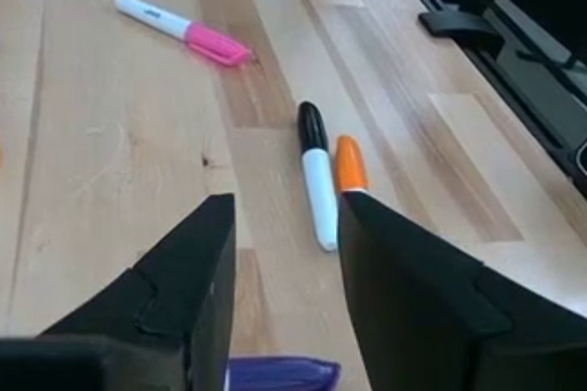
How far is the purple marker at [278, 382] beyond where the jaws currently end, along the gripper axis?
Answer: Roughly 4.7 centimetres.
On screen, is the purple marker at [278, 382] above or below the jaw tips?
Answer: Below.
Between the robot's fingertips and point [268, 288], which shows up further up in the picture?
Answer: The robot's fingertips.
